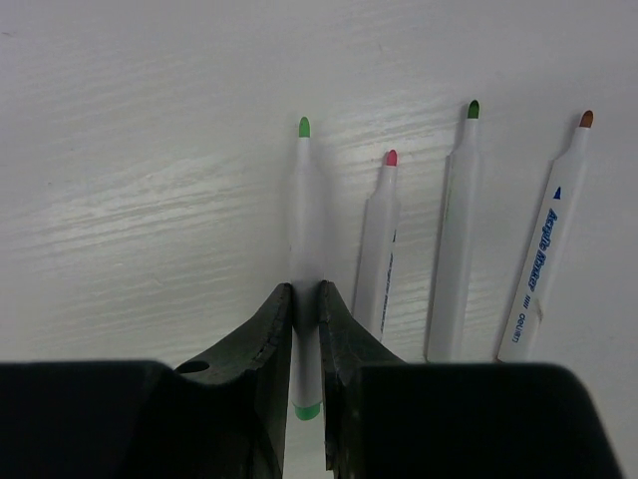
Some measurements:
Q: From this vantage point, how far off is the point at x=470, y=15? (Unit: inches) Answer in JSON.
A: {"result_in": 5.9}
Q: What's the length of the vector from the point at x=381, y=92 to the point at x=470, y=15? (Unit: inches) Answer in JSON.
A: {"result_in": 1.7}
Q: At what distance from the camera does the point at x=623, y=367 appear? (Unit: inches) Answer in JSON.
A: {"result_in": 6.8}
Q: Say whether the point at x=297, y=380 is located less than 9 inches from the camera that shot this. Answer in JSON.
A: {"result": true}
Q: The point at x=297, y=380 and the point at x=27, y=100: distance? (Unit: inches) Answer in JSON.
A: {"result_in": 5.7}
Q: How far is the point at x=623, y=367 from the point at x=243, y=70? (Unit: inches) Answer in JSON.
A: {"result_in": 8.0}
